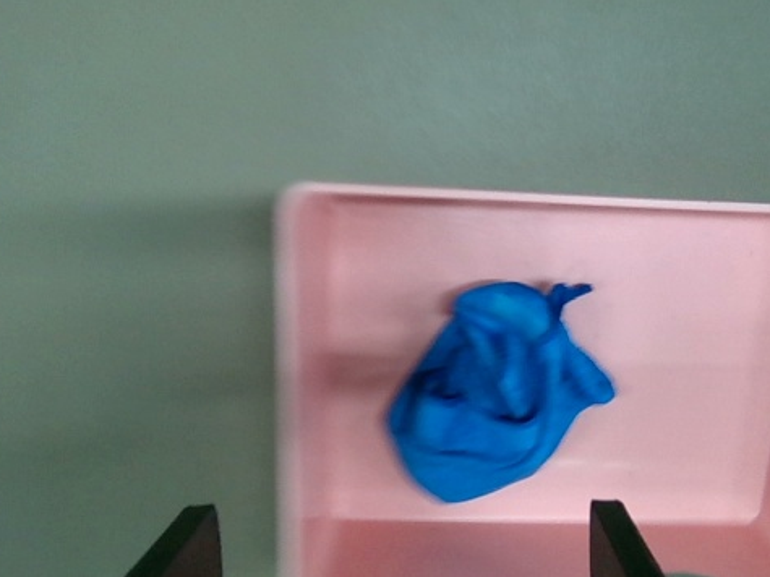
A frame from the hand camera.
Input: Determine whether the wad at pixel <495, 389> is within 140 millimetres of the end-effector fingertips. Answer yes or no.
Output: no
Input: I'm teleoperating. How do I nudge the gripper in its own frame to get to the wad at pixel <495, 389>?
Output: right by 41 millimetres / down by 26 millimetres / forward by 204 millimetres
